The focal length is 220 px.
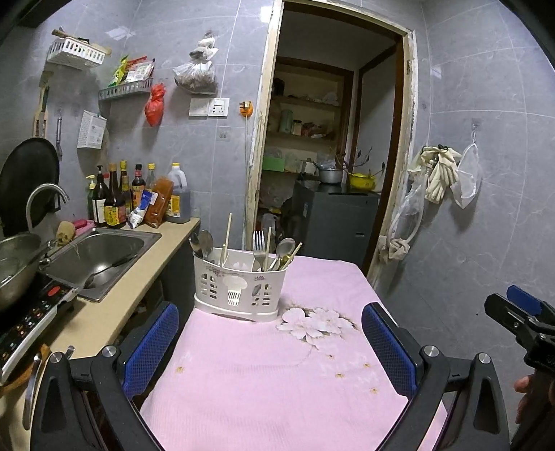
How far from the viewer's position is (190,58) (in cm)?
72.6

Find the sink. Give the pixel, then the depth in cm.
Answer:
(100, 248), 67.7 cm

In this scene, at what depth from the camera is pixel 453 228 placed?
716 millimetres

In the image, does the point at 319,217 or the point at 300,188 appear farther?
the point at 300,188

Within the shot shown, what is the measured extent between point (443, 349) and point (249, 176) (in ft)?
3.701

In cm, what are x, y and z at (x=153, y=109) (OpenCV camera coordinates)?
(-50.5, -48.9, 72.4)

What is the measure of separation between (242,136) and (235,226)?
1.332 feet

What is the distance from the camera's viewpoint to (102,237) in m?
0.683

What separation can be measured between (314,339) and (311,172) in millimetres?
1922

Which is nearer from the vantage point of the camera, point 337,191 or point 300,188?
point 337,191

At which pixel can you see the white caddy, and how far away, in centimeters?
(239, 290), 40.7 centimeters

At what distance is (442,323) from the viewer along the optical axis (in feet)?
2.232

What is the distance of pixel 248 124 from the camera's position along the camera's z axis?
0.862 m

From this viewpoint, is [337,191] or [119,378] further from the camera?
[337,191]

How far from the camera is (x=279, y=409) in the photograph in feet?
0.798

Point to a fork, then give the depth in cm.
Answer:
(258,243), 46.1 cm

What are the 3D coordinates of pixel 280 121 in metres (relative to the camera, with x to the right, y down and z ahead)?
(0.040, -1.035, 2.047)

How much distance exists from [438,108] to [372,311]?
119.4 centimetres

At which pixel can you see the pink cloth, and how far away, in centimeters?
[274, 378], 30.1 centimeters

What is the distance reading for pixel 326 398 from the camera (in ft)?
0.873

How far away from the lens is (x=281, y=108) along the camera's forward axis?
6.641 feet
